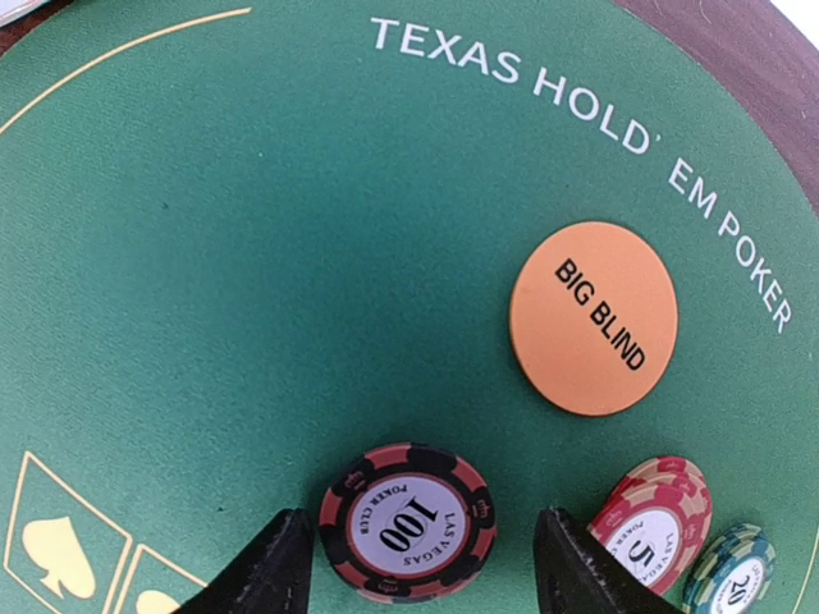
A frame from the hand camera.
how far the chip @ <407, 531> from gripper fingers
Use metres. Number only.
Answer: 0.007
